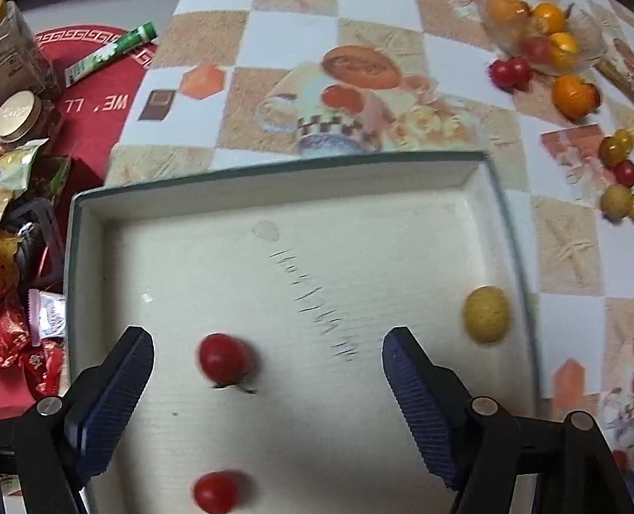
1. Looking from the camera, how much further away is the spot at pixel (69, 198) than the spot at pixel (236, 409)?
6.0 inches
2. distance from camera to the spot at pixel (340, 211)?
7.4 inches
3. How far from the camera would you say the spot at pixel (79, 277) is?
5.6 inches
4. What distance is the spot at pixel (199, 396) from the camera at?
6.2 inches
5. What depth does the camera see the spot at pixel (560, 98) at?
8.6 inches
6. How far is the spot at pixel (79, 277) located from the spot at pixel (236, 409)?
3.8 inches
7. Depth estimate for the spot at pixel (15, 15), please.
10.7 inches
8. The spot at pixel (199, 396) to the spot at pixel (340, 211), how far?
4.6 inches
